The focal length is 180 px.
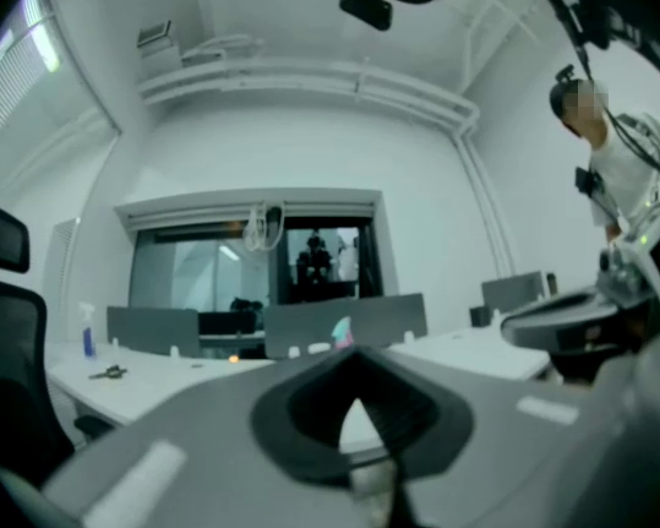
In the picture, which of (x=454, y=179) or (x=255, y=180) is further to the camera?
(x=454, y=179)

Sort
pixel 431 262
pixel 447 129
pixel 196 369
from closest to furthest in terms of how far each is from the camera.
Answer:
1. pixel 196 369
2. pixel 431 262
3. pixel 447 129

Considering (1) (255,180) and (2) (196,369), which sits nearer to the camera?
(2) (196,369)

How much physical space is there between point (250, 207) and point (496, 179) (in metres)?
2.417

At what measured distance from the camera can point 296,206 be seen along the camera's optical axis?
1349mm

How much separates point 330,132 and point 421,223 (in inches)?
43.10

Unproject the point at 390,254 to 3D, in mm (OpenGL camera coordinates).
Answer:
(407, 66, -1203)

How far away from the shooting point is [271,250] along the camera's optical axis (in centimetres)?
131.2

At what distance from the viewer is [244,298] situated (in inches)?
63.30

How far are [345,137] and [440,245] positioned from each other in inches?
47.09

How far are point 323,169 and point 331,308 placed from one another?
98.4 cm

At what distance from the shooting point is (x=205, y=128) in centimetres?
127.4

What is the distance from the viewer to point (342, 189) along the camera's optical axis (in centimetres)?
124.1

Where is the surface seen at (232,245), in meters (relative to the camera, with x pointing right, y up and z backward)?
(-0.924, 0.166, -1.656)

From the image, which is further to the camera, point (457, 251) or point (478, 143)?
point (478, 143)

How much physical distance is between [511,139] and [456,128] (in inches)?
26.38

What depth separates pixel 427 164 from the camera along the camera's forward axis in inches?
56.57

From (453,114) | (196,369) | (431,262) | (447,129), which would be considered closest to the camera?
(196,369)

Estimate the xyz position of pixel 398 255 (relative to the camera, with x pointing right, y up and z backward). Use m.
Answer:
(0.446, 0.055, -1.142)

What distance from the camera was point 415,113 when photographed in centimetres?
146.1

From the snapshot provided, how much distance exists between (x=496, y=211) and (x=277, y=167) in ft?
6.656

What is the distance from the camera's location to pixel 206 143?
1225 millimetres

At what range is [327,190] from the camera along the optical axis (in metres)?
1.243
